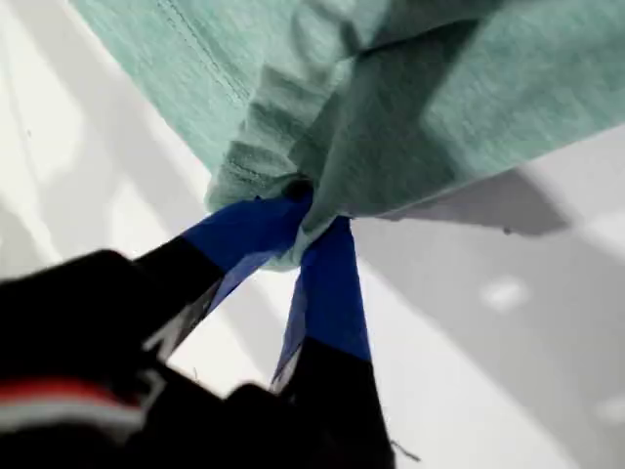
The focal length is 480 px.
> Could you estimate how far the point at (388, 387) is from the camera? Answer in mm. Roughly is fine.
186 mm, roughly.
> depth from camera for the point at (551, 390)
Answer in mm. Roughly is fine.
Looks like 142 mm.
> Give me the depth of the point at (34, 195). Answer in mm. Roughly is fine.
Around 278 mm.
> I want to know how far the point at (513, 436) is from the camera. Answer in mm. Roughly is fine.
I'd estimate 162 mm.
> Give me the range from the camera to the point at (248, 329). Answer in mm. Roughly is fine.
Looks like 226 mm.
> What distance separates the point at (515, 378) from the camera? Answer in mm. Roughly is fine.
I'd say 148 mm.
